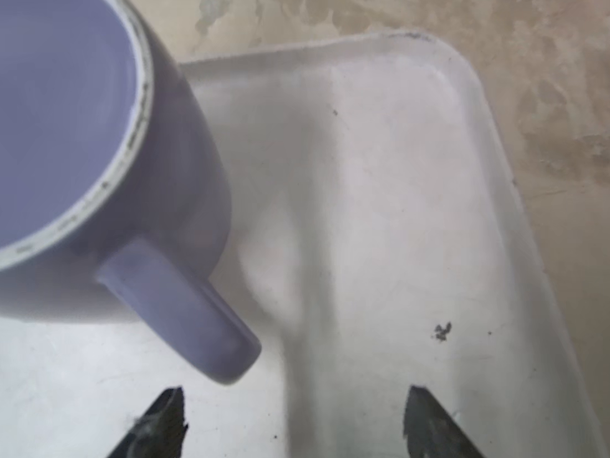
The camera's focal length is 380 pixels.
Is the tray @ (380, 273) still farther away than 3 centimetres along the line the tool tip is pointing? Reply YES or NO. YES
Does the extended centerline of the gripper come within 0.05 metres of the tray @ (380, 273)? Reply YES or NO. YES
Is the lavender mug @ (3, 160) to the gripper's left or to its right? Left
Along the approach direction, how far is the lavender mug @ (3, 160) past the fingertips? 1.2 centimetres
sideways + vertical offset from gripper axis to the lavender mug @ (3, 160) Left 5.9 centimetres, up 6.0 centimetres
